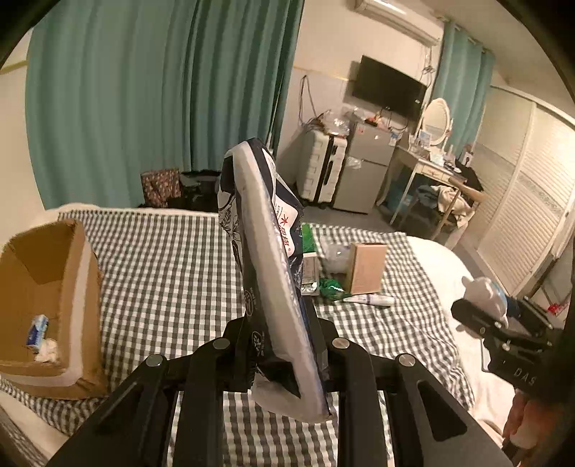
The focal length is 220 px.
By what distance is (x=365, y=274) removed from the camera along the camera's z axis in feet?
1.353

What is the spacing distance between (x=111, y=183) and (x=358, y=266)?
3.829 feet

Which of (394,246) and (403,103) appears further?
(403,103)

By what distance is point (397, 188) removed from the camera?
1.855 metres

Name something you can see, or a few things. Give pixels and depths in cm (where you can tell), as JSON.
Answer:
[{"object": "dressing table", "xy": [431, 169], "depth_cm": 149.7}, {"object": "white tube", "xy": [370, 298], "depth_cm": 41.2}, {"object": "open cardboard box", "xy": [43, 298]}, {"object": "green wrapper", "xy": [330, 285], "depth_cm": 40.6}]

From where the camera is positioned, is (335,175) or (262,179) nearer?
(262,179)

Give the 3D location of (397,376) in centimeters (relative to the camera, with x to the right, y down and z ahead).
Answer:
(4.3, 4.8, 6.1)

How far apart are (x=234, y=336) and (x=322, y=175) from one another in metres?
1.718

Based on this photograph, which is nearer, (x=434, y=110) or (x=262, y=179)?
(x=262, y=179)

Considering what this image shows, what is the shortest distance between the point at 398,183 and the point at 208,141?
72.99 inches

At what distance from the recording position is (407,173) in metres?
1.662

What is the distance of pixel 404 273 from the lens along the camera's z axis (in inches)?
19.39

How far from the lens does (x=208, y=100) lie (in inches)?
62.79

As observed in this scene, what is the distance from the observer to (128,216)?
477 millimetres

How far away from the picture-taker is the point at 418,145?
160.3cm

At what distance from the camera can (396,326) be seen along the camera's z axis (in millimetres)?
382

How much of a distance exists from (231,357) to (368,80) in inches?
82.73

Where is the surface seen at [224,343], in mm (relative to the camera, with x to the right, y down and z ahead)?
(-22, 40, 81)
